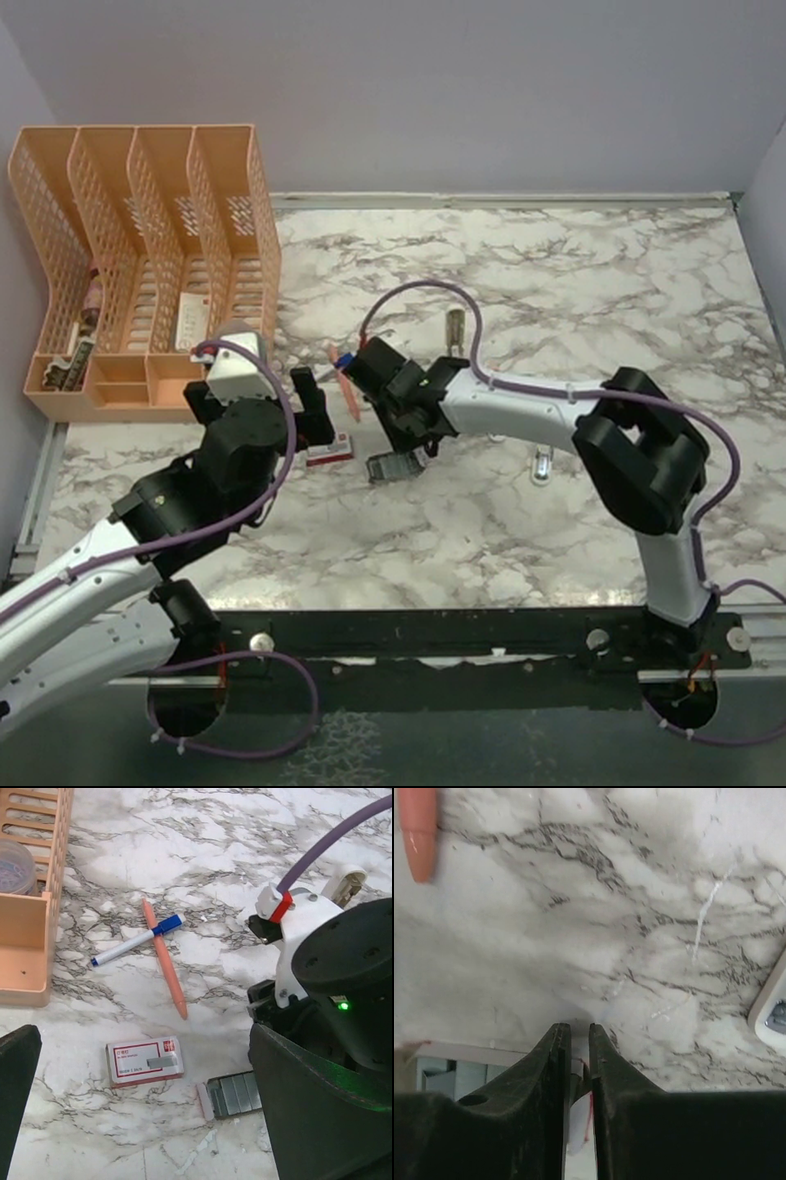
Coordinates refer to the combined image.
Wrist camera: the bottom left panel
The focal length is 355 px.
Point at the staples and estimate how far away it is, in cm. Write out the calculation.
Position in the image: (235, 1093)
Edge pixels: (225, 1075), (234, 1116)
Size in the image = sqrt((234 - 225)^2 + (1116 - 1075)^2) = 42 px
True size: about 3.8 cm
Distance from the camera = focal length * true size / size in the image = 355 * 3.8 / 42 = 32.1 cm
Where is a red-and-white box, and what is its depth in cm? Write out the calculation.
Position in the image: (144, 1059)
Edge pixels: (107, 1066), (183, 1056)
Size in the image = sqrt((183 - 107)^2 + (1066 - 1056)^2) = 77 px
True size: about 7.0 cm
Distance from the camera = focal length * true size / size in the image = 355 * 7.0 / 77 = 32.3 cm
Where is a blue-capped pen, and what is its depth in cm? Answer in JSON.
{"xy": [134, 943], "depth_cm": 37.0}
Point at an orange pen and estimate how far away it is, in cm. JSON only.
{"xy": [164, 959], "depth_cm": 37.4}
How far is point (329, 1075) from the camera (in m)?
0.091
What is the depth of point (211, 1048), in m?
0.361
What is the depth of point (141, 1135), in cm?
31.7
